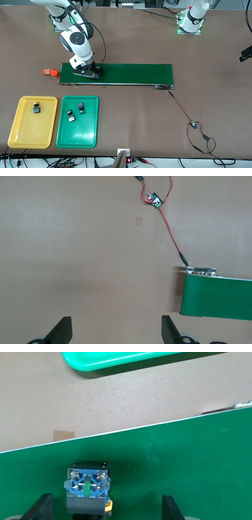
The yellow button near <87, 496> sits 14.9 centimeters from the camera.
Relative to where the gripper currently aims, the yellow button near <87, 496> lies 1.6 centimeters left and 1.0 centimeters up.
